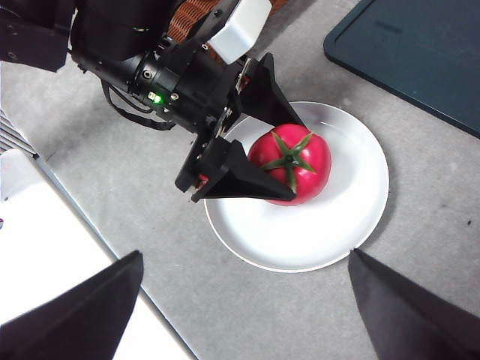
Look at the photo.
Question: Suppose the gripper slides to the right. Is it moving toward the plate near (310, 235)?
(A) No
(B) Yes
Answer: (B) Yes

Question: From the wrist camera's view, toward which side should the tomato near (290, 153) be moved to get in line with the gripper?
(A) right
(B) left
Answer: (B) left

